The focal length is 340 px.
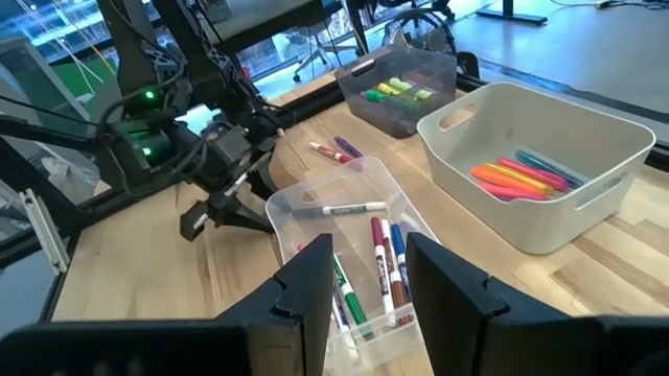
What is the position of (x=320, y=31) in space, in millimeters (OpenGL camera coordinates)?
(-205, 1526, -3300)

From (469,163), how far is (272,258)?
11.27 inches

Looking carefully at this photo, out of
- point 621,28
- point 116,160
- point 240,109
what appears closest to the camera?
point 116,160

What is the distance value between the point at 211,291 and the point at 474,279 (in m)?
0.405

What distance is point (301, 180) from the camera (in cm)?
53.9

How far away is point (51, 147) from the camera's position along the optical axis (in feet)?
4.446

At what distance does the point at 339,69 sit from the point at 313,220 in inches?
13.40

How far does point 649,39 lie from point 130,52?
9.417ft

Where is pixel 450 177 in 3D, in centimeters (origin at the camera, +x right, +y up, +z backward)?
(12.4, 1.2, -38.7)

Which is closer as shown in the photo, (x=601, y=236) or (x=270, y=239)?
(x=601, y=236)

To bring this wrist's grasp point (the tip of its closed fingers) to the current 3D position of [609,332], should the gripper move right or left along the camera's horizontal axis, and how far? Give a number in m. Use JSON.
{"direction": "right", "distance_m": 0.017}

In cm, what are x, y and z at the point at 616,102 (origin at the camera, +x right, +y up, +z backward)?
(143.8, 44.4, -175.2)

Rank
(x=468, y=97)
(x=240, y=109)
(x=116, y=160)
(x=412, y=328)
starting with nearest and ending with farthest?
(x=412, y=328) < (x=116, y=160) < (x=468, y=97) < (x=240, y=109)

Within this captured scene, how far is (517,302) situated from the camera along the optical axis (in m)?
0.062

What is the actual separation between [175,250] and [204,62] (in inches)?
11.94

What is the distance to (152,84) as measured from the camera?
415 millimetres

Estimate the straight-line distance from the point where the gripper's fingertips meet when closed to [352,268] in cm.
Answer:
27.8

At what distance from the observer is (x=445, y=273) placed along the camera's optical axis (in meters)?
0.075

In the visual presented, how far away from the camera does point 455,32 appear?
10.284 ft

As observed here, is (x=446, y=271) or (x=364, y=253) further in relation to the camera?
(x=364, y=253)

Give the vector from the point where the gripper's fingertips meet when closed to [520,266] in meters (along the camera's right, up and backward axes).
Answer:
(0.160, -0.057, -0.213)

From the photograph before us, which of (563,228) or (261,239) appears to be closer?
(563,228)

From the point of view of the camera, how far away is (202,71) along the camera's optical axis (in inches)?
21.93

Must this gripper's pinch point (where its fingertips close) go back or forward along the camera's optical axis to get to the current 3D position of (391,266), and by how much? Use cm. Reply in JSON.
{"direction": "forward", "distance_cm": 25.1}

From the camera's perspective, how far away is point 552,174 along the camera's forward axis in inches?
14.97

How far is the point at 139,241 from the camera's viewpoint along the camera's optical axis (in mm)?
539

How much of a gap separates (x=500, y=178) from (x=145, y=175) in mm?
406
